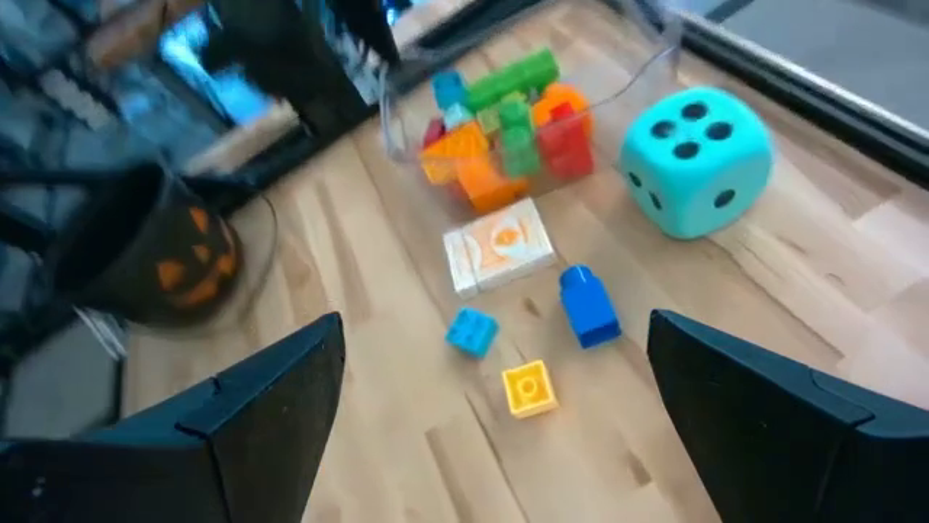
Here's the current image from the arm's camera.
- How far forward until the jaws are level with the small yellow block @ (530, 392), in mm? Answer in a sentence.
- For the fingertips to be even with the small yellow block @ (530, 392), the arm must advance 194 millimetres.
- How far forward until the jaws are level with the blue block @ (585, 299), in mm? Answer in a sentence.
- For the fingertips to be even with the blue block @ (585, 299), the arm must advance 222 millimetres.
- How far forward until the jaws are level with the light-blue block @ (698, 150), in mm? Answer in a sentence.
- For the fingertips to be even with the light-blue block @ (698, 150), the arm must advance 236 millimetres.
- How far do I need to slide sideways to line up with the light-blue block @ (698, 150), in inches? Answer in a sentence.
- The left/right gap between the gripper fingers and the light-blue block @ (698, 150) measures 6.0 inches to the right.
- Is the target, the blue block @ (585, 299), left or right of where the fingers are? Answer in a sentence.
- Relative to the gripper, the blue block @ (585, 299) is on the right.
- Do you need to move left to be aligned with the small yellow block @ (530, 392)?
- no
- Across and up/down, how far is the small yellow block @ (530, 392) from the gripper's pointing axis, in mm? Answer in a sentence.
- The alignment correction needed for the small yellow block @ (530, 392) in the gripper frame is 39 millimetres to the right and 159 millimetres down.
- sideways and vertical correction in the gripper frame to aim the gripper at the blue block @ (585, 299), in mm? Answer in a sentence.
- The alignment correction needed for the blue block @ (585, 299) in gripper coordinates is 80 millimetres to the right and 97 millimetres down.
